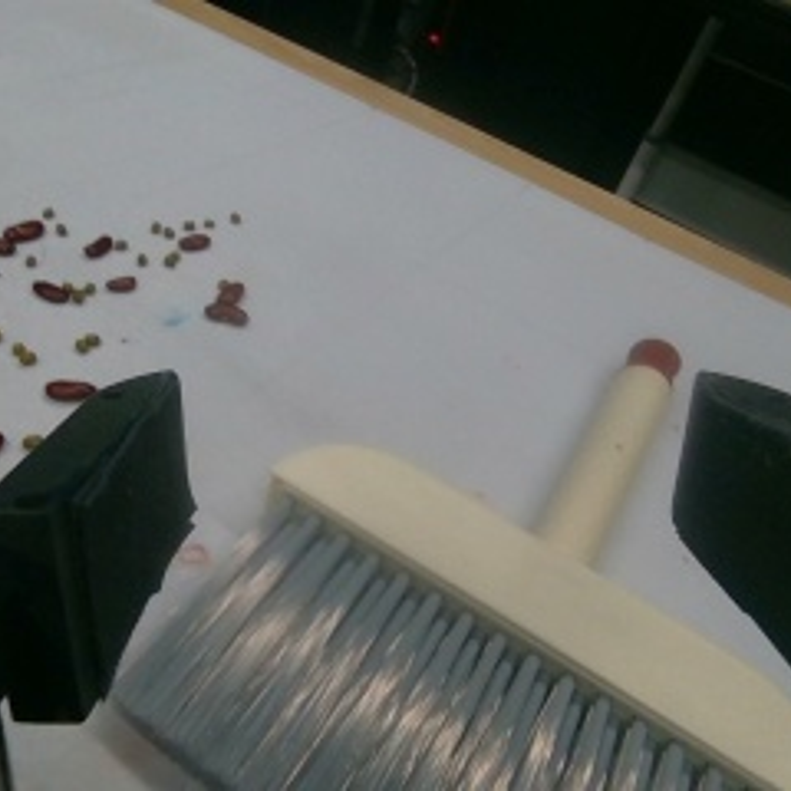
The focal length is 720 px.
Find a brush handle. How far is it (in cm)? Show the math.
Location: (614, 443)
Edge pixels: (585, 433), (641, 461)
Size in pixels = sqrt((641 - 585)^2 + (461 - 433)^2) = 63 px
Physical size ≈ 2.1 cm
Distance = focal length * physical size / size in pixels = 720 * 2.1 / 63 = 24.0 cm
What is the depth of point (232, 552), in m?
0.19
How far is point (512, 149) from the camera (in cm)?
53.8
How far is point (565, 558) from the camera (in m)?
0.20
